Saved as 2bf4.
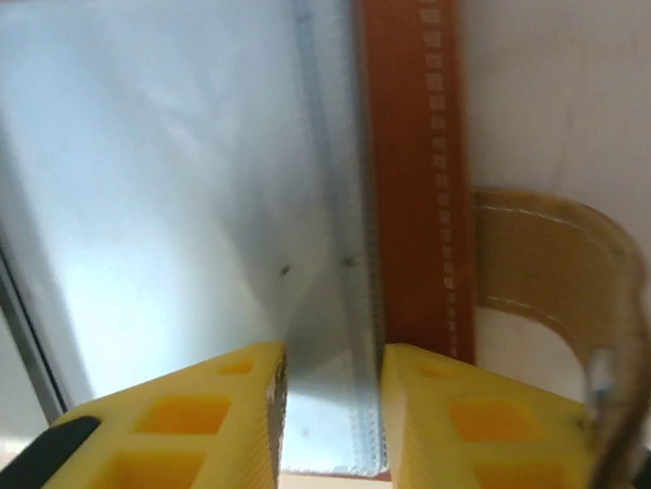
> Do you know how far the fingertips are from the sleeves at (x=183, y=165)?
roughly 0.047 m
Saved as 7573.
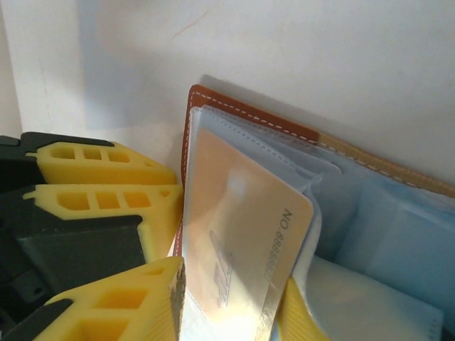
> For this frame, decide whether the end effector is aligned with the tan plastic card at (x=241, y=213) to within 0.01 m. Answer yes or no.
no
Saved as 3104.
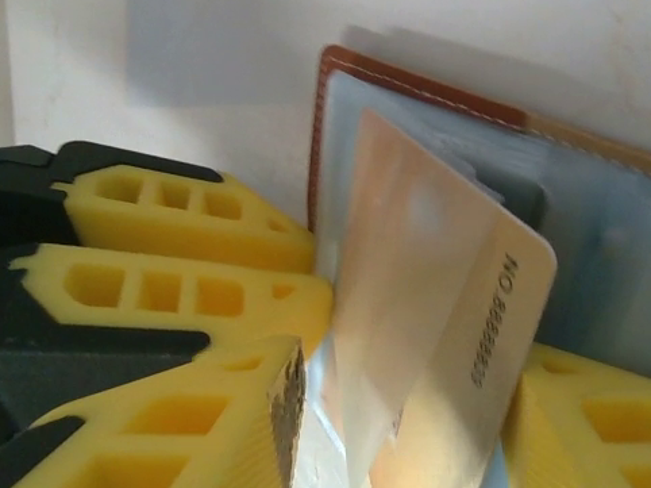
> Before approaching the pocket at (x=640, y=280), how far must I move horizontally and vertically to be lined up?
right: 0.038 m and up: 0.019 m
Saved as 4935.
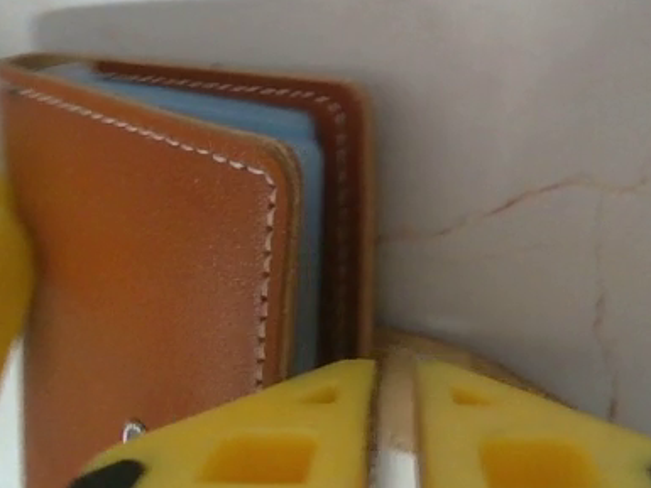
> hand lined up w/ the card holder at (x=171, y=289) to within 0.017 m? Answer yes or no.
no
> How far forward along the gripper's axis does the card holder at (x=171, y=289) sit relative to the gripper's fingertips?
roughly 0.006 m
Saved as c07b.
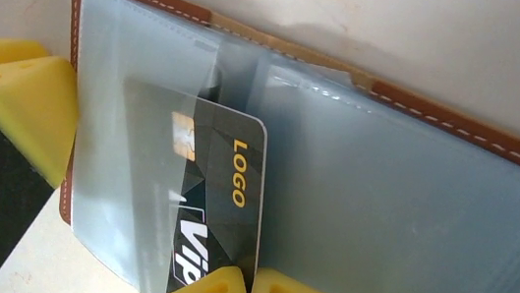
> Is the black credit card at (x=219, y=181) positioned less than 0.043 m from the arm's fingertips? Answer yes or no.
yes
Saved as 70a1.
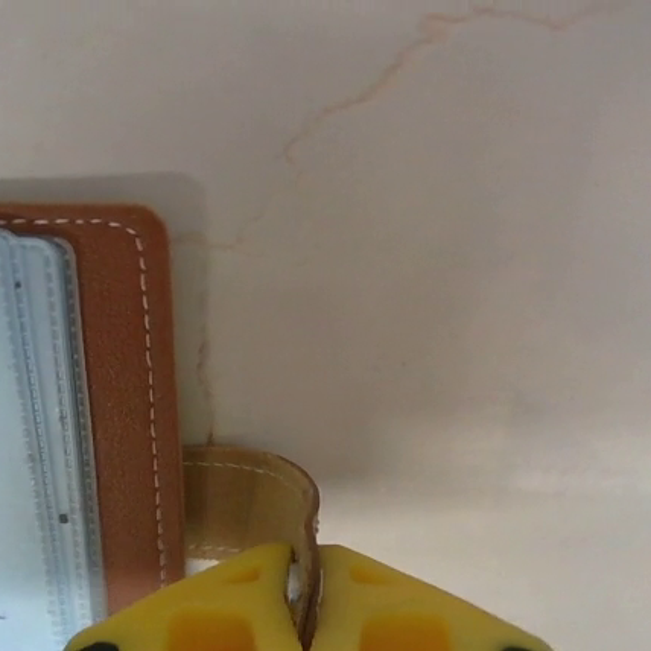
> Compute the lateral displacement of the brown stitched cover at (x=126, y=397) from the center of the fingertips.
left: 0.030 m
